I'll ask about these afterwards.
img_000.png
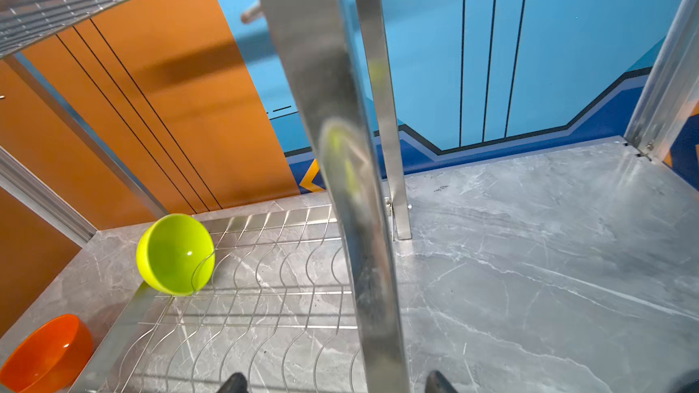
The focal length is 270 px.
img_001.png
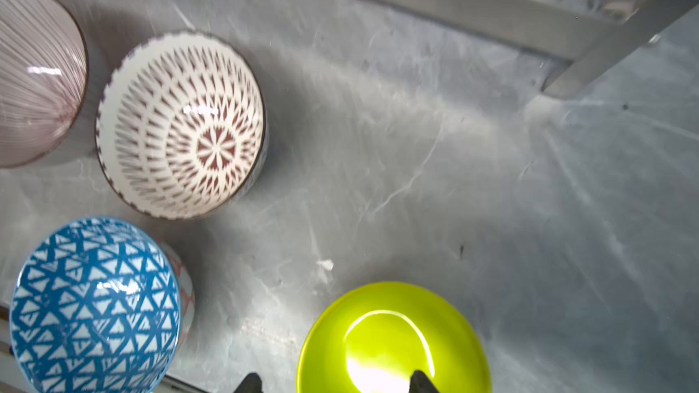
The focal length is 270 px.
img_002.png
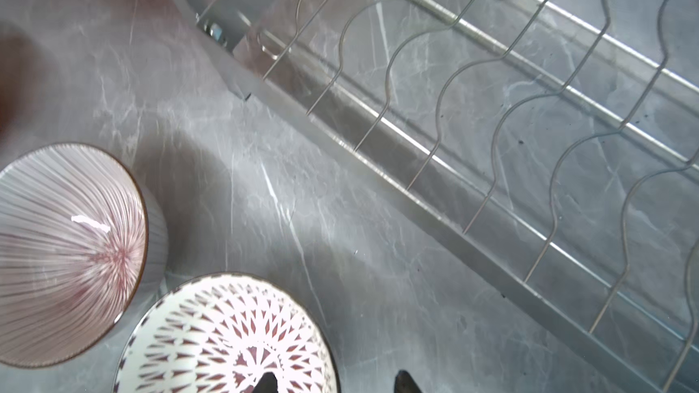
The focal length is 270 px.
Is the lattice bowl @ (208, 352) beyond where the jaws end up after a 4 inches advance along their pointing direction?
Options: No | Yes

No

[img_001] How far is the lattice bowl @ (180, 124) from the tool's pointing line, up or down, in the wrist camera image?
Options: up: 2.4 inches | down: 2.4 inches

up: 2.4 inches

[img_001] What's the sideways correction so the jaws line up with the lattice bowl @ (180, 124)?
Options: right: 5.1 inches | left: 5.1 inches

left: 5.1 inches

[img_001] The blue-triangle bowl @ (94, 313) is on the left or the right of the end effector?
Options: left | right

left

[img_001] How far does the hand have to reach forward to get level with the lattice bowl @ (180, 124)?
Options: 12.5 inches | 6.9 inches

6.9 inches

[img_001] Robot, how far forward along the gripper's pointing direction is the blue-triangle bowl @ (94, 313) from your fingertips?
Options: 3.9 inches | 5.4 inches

3.9 inches

